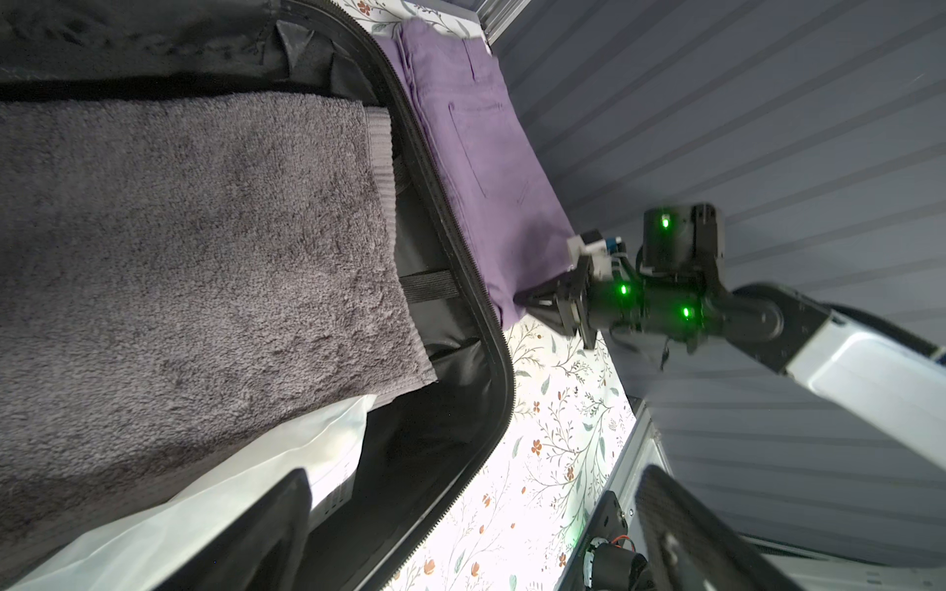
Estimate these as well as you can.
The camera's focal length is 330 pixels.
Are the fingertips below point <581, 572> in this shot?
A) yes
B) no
B) no
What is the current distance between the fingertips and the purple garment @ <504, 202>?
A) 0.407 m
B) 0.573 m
A) 0.407 m
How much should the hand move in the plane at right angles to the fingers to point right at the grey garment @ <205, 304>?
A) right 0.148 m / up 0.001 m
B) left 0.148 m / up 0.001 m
B) left 0.148 m / up 0.001 m
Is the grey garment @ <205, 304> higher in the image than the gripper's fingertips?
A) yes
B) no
A) yes
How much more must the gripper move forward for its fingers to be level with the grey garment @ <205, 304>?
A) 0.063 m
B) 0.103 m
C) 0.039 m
B) 0.103 m
